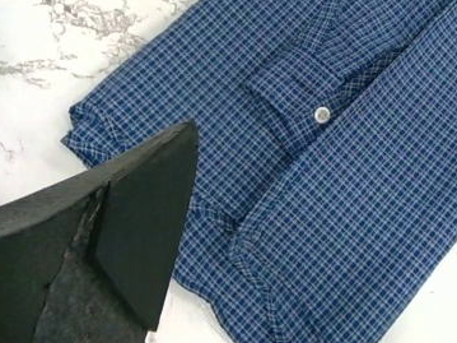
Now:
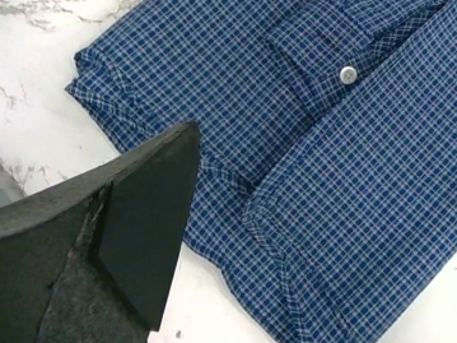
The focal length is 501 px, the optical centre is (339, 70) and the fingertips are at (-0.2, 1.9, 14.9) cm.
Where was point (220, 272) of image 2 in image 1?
[210, 306]
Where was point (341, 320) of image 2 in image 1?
out of view
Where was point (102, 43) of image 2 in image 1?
[95, 97]
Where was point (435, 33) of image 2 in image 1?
[401, 73]
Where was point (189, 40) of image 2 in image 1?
[174, 90]
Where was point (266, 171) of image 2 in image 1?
[250, 208]
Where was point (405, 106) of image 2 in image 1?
[376, 141]
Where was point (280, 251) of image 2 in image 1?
[266, 284]
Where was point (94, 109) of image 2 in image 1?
[88, 158]
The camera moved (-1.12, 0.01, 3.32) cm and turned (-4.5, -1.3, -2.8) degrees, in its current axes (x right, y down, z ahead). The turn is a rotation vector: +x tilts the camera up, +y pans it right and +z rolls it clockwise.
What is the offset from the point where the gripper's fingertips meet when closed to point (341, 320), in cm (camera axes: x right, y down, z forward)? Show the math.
Match in image 1: out of view, so can't triangulate
Depth: about 30.9 cm
Right of the camera: about 0.2 cm
Down from the camera: about 15.6 cm
From the fingertips = (right, down, depth) - fingertips = (0.2, 15.6, 30.9) - (-0.2, 1.9, 14.9) = (0.4, 13.7, 16.0) cm
Would the fingertips close on that exact spot? no
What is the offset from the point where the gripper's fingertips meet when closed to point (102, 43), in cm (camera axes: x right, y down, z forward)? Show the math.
Match in image 1: (95, 97)
Lens distortion: small
Without the rotation = (95, 97) rotated by (4.5, 1.3, 2.8) degrees = (109, 46)
Disparity in x = 109 - 102 = 7 px, too small to triangulate
Depth: about 32.6 cm
Right of the camera: about -15.6 cm
Down from the camera: about -1.7 cm
From the fingertips = (right, down, depth) - fingertips = (-15.6, -1.7, 32.6) - (-0.2, 1.9, 14.9) = (-15.4, -3.6, 17.7) cm
Would the fingertips close on that exact spot? no
